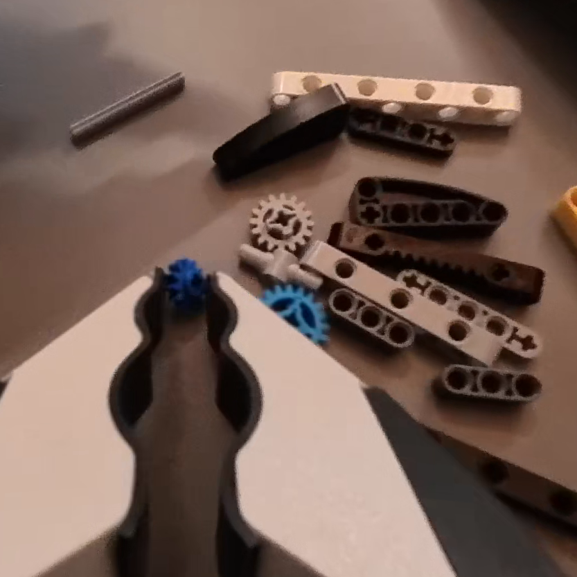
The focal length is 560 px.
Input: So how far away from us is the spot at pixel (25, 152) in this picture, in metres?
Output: Roughly 0.165 m.
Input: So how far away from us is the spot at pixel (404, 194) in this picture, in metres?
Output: Roughly 0.168 m.
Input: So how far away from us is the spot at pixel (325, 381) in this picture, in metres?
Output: Roughly 0.097 m.
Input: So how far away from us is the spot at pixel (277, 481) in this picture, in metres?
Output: Roughly 0.076 m.
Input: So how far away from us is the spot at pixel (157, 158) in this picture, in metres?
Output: Roughly 0.169 m.
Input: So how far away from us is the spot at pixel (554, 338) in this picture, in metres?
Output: Roughly 0.161 m.
